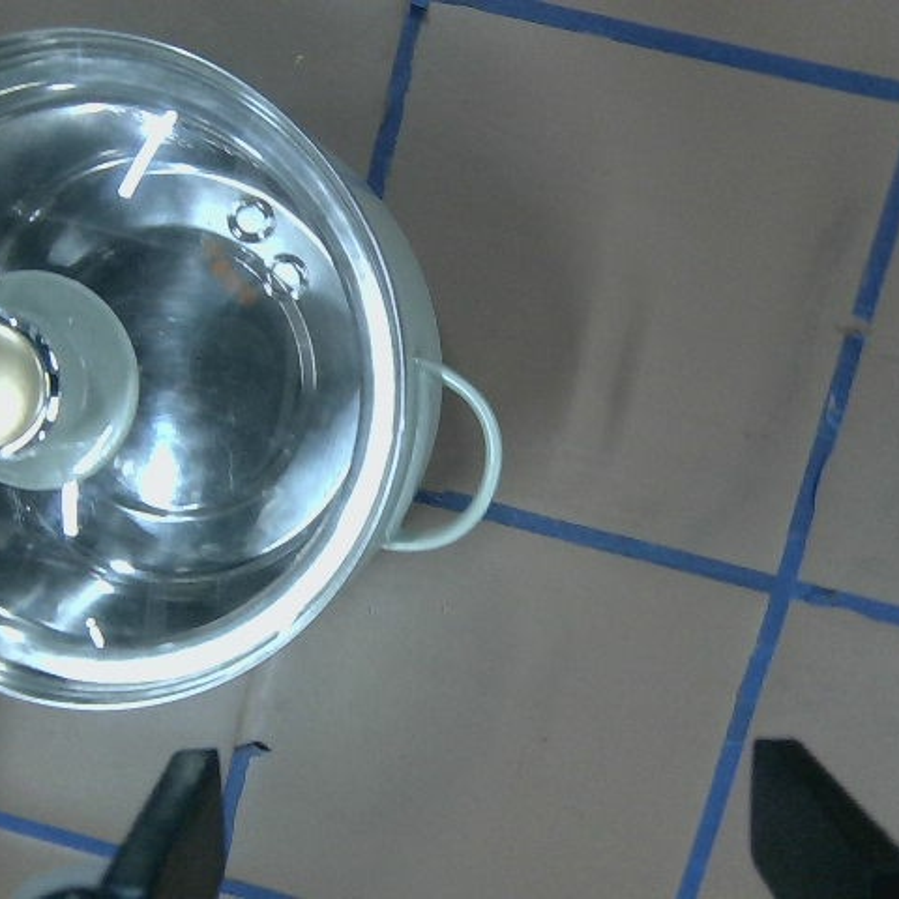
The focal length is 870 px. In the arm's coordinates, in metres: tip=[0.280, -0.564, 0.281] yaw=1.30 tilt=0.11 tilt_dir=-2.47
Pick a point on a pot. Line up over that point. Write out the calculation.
Pot: at (132, 373)
Going straight down, the gripper lands at: (492, 536)
Offset right in the picture ≈ -0.113 m
Offset up in the picture ≈ 0.080 m
Picture right, in the arm's axes = (cos(yaw), sin(yaw)) = (cos(1.30), sin(1.30)) = (0.267, 0.964)
Picture up, in the arm's axes = (-sin(yaw), cos(yaw)) = (-0.964, 0.267)
Move = offset right × picture right + offset up × picture up = -0.113 × (0.267, 0.964) + 0.080 × (-0.964, 0.267) = (-0.107, -0.088) m
Goal = tip + move = (0.280, -0.564) + (-0.107, -0.088) = (0.173, -0.652) m
Distance to move = √((-0.107)² + (-0.088)²) = 0.139 m
Lined up already (within 0.02 m)? 0.139 ≥ 0.02, so no
